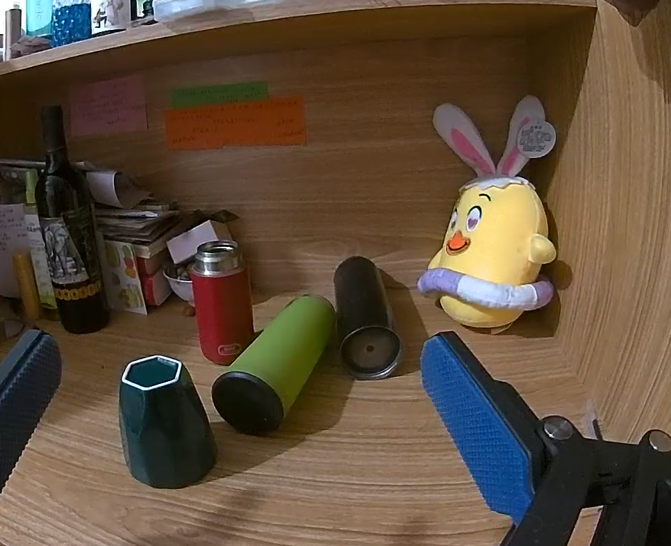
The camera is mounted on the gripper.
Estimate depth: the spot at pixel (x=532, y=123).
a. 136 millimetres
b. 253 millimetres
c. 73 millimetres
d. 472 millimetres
d. 472 millimetres
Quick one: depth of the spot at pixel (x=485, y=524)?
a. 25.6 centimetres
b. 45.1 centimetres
a. 25.6 centimetres
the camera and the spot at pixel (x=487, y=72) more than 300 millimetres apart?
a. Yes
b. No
a. Yes
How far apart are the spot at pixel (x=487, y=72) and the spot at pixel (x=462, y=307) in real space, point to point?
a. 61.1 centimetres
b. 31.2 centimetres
b. 31.2 centimetres
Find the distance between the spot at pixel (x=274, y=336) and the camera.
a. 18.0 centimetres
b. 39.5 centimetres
b. 39.5 centimetres
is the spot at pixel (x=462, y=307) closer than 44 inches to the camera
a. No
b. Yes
b. Yes
